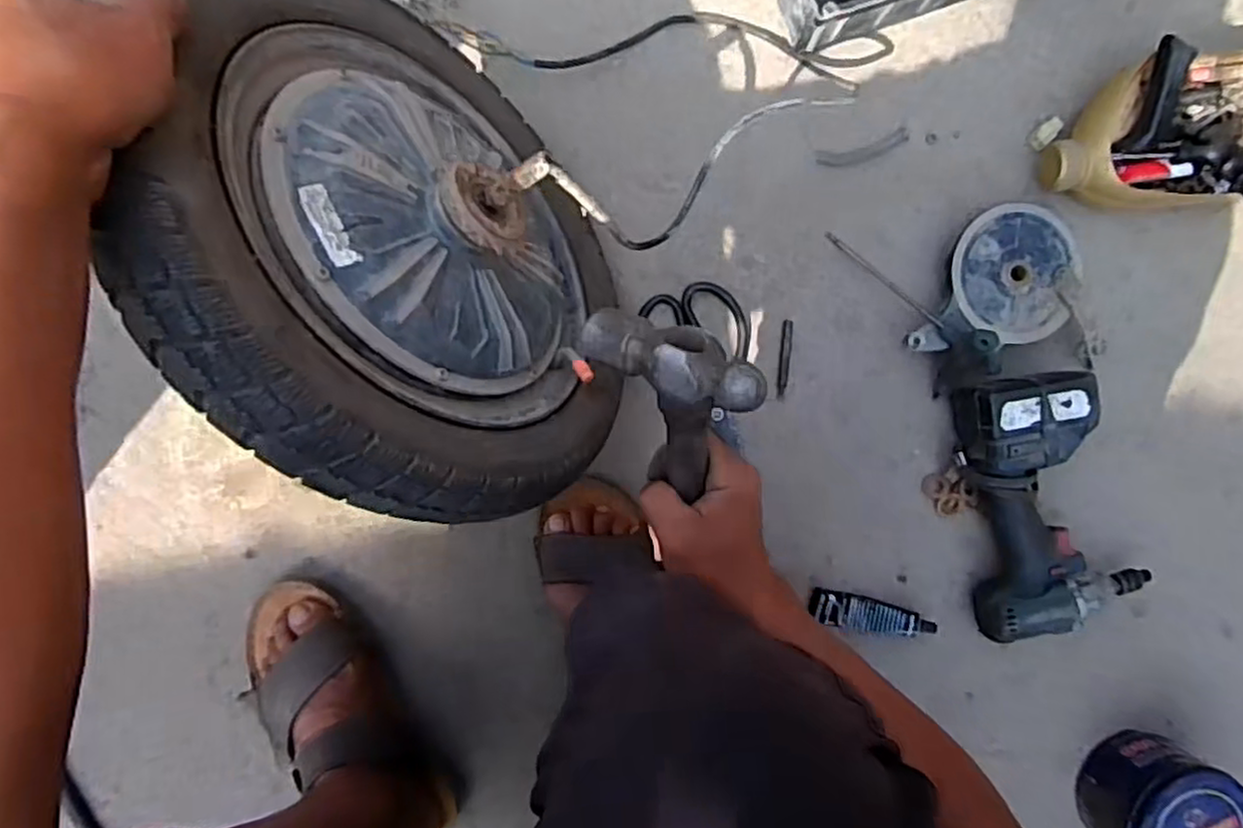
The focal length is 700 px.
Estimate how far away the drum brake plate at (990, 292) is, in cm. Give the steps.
Opposite edges: (903, 341), (1102, 342)
Physical size: about 18.5 cm
Size in pixels = sqrt((1102 - 903)^2 + (342 - 341)^2) = 199 px
Depth = focal length * physical size / size in pixels = 700 * 18.5 / 199 = 65.1 cm
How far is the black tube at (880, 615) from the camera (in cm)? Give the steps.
Opposite edges: (807, 604), (937, 629)
Physical size: about 12.7 cm
Size in pixels = sqrt((937 - 807)^2 + (629 - 604)^2) = 132 px
Depth = focal length * physical size / size in pixels = 700 * 12.7 / 132 = 67.3 cm
